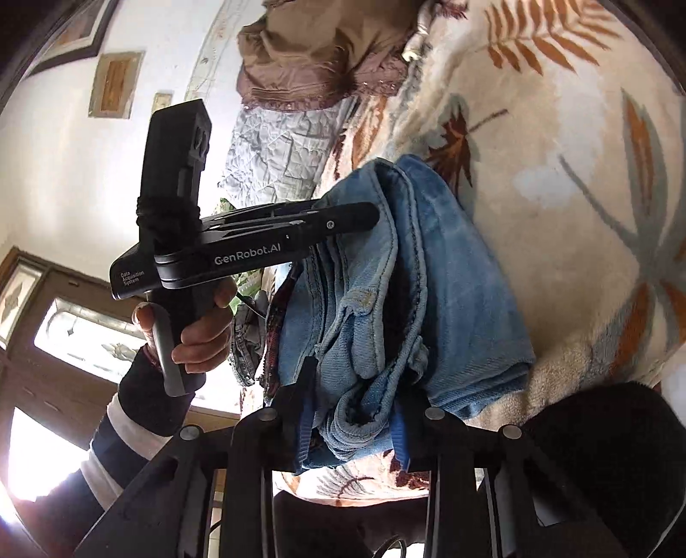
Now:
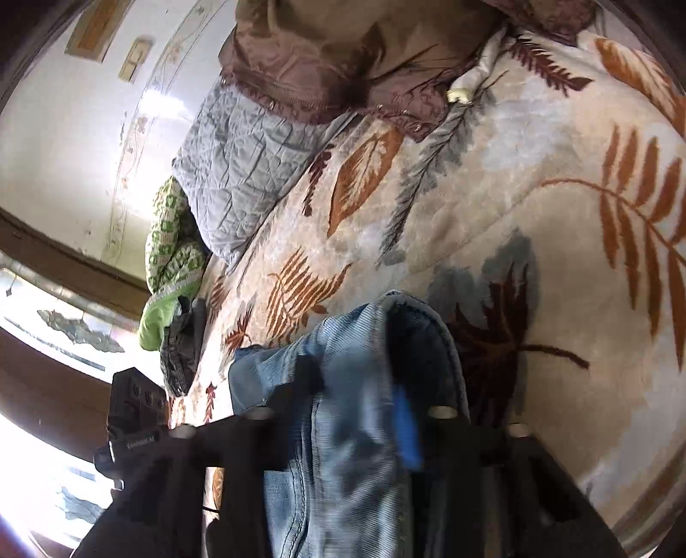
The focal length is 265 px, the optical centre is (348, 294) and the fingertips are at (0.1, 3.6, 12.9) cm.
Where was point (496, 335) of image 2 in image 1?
[452, 141]
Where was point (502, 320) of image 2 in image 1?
[453, 133]
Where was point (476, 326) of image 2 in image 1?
[441, 147]
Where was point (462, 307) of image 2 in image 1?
[431, 145]
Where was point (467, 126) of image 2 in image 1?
[419, 69]
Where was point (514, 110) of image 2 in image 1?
[442, 44]
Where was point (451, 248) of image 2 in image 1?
[419, 125]
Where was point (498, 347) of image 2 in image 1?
[455, 144]
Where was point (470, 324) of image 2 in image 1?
[437, 148]
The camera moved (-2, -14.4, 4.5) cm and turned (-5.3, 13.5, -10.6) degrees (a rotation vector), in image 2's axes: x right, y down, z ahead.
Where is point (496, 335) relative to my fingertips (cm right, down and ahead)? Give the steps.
In image 1: (452, 141)
Lens distortion: too large to triangulate
Estimated depth ≈ 12.8 cm
Right of the camera ≈ 8.2 cm
Down from the camera ≈ 2.2 cm
Offset = (right, down, depth) − fingertips = (8.2, 2.2, 12.8) − (0.1, 3.6, 12.9) = (8.1, -1.4, -0.1) cm
Would the fingertips close on that exact spot? no
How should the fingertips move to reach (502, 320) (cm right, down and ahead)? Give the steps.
In image 1: (453, 133)
Lens distortion: too large to triangulate
Estimated depth ≈ 12.9 cm
Right of the camera ≈ 8.6 cm
Down from the camera ≈ 1.4 cm
Offset = (right, down, depth) − fingertips = (8.6, 1.4, 12.9) − (0.1, 3.6, 12.9) = (8.5, -2.2, 0.0) cm
Would the fingertips close on that exact spot? no
